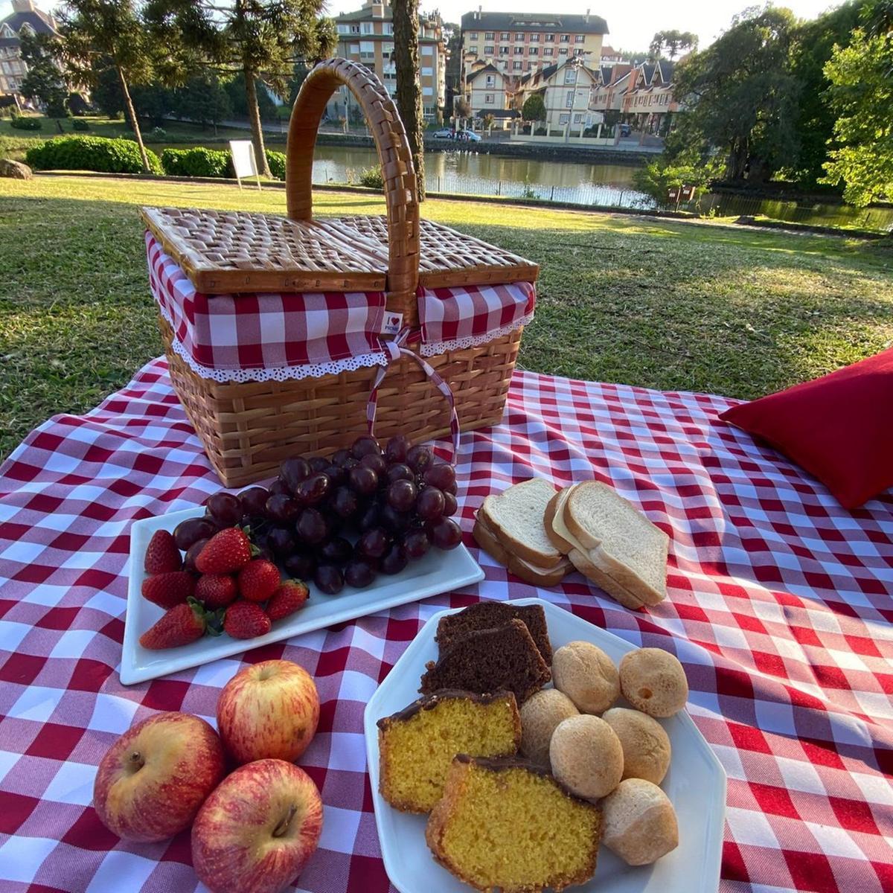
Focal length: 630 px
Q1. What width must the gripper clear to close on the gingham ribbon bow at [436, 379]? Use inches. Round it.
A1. 3 in.

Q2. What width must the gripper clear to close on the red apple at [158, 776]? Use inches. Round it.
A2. 3 in.

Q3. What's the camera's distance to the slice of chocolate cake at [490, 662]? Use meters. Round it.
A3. 0.41 m.

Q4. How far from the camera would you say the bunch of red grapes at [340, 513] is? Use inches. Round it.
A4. 20 in.

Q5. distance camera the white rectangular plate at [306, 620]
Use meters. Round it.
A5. 0.48 m.

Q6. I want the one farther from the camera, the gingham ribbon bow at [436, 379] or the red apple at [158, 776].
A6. The gingham ribbon bow.

